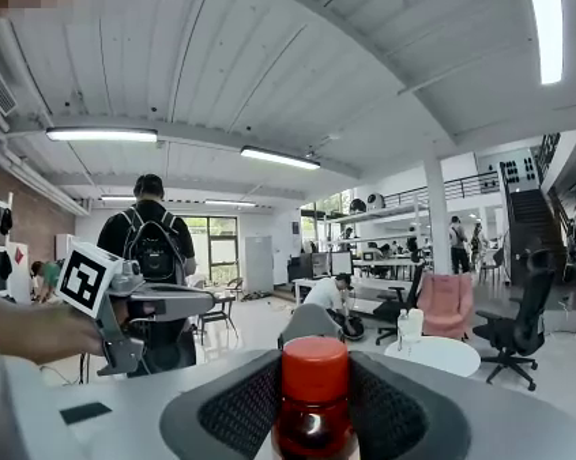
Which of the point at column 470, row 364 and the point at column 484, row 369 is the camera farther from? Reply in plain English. The point at column 484, row 369 is further.
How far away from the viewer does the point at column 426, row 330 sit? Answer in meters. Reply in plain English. Roughly 1.9 meters from the viewpoint.
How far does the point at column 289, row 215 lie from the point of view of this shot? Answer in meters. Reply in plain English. Close to 6.7 meters.
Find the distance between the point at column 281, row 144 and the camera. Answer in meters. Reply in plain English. It's 3.2 meters away.
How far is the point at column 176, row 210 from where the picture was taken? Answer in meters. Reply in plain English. The depth is 5.7 meters.
